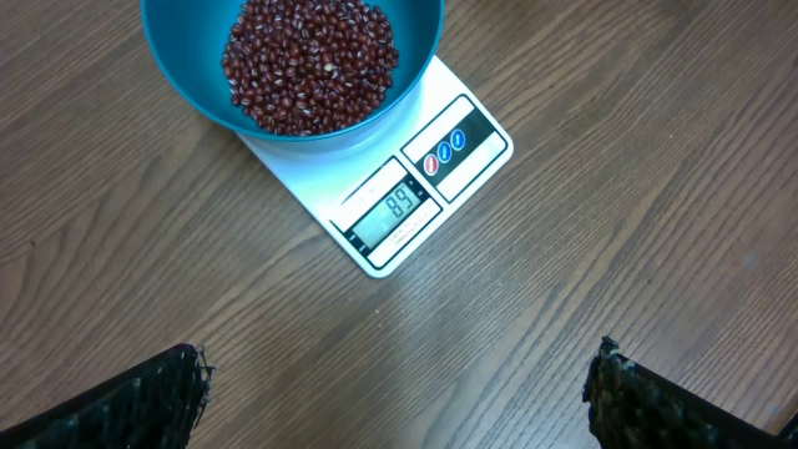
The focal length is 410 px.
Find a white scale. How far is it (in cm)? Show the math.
Location: (380, 180)
Edge pixels: (309, 210), (455, 73)
Size in the image = sqrt((455 - 309)^2 + (210 - 73)^2) = 200 px
True size: about 15.2 cm
Distance from the camera = focal length * true size / size in the image = 410 * 15.2 / 200 = 31.2 cm
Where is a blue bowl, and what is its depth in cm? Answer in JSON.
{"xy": [187, 24], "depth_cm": 24.8}
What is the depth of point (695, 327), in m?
0.323
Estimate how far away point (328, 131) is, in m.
0.271
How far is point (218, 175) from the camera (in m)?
0.311
